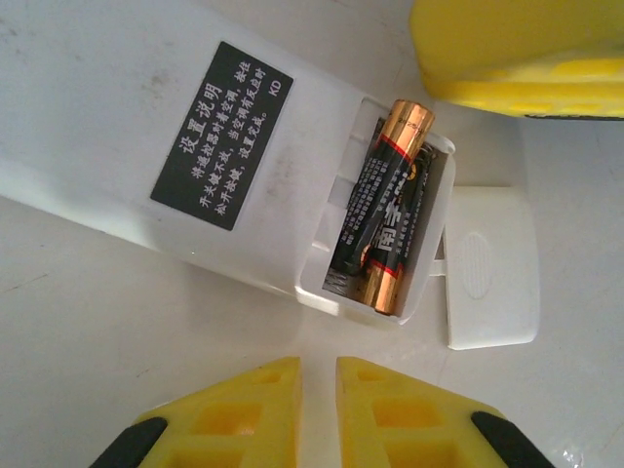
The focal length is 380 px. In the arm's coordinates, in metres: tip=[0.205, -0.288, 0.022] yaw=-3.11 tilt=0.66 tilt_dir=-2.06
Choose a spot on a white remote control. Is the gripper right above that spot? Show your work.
White remote control: pixel (128, 108)
Going straight down, the gripper lands at: (310, 370)
Gap right in the picture ≈ -0.043 m
Gap up in the picture ≈ 0.056 m
Picture right, in the arm's axes = (cos(yaw), sin(yaw)) = (cos(-3.11), sin(-3.11)) = (-1.000, -0.032)
Picture up, in the arm's axes = (-sin(yaw), cos(yaw)) = (0.032, -1.000)
Move = gap right × picture right + gap up × picture up = -0.043 × (-1.000, -0.032) + 0.056 × (0.032, -1.000) = (0.045, -0.055) m
Goal = tip + move = (0.205, -0.288) + (0.045, -0.055) = (0.250, -0.343) m
Length of the move = √(0.045² + (-0.055)²) = 0.071 m
Lined up (within 0.02 m)? 0.071 ≥ 0.02, so no
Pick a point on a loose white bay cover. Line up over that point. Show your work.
Loose white bay cover: pixel (492, 268)
Going straight down, the gripper lands at: (310, 370)
Gap right in the picture ≈ 0.056 m
Gap up in the picture ≈ 0.026 m
Picture right, in the arm's axes = (cos(yaw), sin(yaw)) = (cos(-3.11), sin(-3.11)) = (-1.000, -0.032)
Picture up, in the arm's axes = (-sin(yaw), cos(yaw)) = (0.032, -1.000)
Move = gap right × picture right + gap up × picture up = 0.056 × (-1.000, -0.032) + 0.026 × (0.032, -1.000) = (-0.055, -0.028) m
Goal = tip + move = (0.205, -0.288) + (-0.055, -0.028) = (0.150, -0.316) m
Length of the move = √((-0.055)² + (-0.028)²) = 0.062 m
Lined up before the move (within 0.02 m)? 0.062 ≥ 0.02, so no
